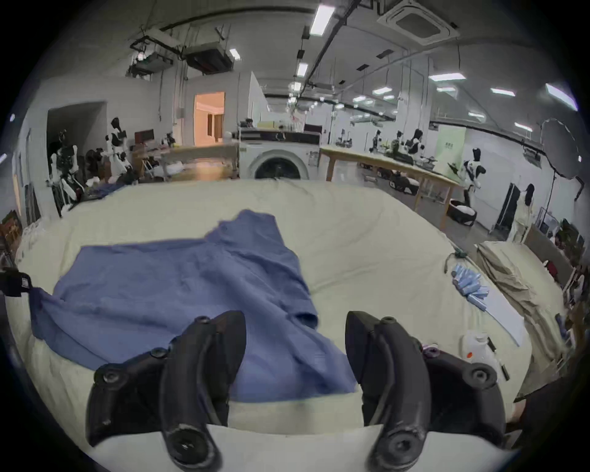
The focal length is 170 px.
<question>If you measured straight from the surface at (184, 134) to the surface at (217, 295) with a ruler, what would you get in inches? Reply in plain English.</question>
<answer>The distance is about 270.4 in.</answer>
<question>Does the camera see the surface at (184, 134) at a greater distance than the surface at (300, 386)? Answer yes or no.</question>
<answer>Yes</answer>
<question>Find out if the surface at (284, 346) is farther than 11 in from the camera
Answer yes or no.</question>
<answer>No</answer>
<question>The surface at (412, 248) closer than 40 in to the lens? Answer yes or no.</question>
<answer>Yes</answer>
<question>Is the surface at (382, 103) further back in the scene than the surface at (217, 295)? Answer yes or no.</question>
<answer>Yes</answer>
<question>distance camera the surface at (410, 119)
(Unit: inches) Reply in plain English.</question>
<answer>About 167.8 in.</answer>
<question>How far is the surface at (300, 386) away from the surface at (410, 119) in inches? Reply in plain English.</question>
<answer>My estimate is 278.7 in.</answer>
